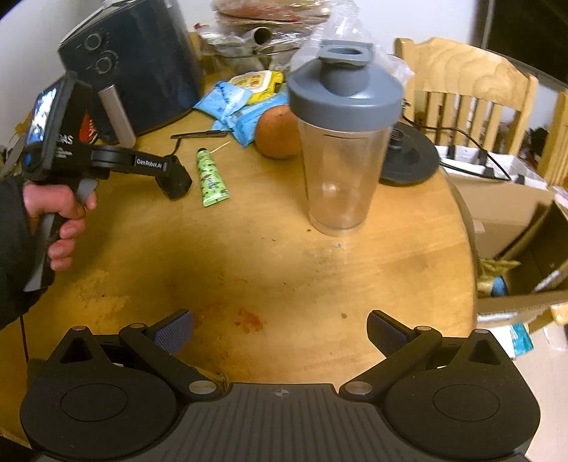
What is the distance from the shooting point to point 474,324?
0.744 feet

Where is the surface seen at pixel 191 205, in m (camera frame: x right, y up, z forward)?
(-0.124, 0.058, 0.350)

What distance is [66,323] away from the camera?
0.27 m

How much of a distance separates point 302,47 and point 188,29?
417 millimetres

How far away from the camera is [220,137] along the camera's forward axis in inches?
16.69

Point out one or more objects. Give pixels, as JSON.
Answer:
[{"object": "clear shaker bottle", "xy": [341, 142]}]

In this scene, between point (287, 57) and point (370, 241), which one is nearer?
point (370, 241)

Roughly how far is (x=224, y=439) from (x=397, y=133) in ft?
1.32

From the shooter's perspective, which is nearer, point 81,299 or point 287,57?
point 81,299

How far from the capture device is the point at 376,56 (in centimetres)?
32.7

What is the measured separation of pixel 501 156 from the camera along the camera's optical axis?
44.4 centimetres

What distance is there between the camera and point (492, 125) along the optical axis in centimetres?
44.0

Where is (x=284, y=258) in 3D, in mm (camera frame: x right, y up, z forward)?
(2, -12, 292)

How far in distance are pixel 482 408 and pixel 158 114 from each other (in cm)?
57.9

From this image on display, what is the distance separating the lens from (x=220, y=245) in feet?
1.02

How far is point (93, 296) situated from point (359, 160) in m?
0.36

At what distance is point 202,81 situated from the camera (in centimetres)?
49.2

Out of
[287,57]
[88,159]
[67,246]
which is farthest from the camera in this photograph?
[287,57]
